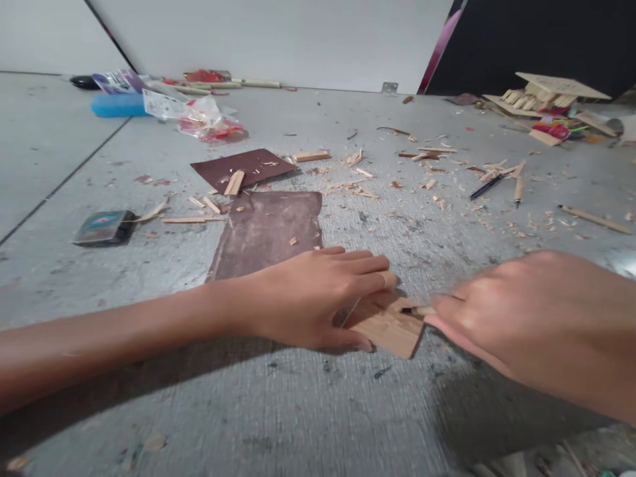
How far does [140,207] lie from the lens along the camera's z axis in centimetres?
32.9

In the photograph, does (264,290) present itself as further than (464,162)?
No

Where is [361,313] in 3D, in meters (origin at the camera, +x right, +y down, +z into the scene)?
(0.044, 0.099, 0.210)

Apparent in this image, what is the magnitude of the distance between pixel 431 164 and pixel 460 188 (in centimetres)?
9.8

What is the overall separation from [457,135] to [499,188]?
0.256 m

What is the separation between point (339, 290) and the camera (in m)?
0.162

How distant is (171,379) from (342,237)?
0.786 ft

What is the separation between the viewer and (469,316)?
0.313 feet

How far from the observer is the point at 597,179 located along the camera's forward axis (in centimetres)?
39.3

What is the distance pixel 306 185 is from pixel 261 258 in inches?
7.21

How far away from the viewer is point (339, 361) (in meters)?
0.199

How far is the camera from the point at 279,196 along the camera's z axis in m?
0.341

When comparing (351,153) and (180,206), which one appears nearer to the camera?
(180,206)

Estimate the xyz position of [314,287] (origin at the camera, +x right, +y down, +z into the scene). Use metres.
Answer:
(-0.002, 0.049, 0.163)

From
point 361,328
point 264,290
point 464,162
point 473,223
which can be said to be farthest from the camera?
point 464,162

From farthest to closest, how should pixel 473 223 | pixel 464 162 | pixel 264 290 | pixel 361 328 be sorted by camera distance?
1. pixel 464 162
2. pixel 473 223
3. pixel 361 328
4. pixel 264 290

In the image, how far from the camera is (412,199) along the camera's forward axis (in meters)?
0.340

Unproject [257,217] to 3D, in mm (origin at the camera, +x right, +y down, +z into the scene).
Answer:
(-82, -40, 311)

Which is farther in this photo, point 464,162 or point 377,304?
point 464,162

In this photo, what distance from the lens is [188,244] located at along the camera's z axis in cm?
28.7

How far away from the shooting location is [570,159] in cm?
44.1

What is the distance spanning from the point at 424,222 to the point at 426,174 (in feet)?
0.526

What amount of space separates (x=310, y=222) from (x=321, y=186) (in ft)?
0.337
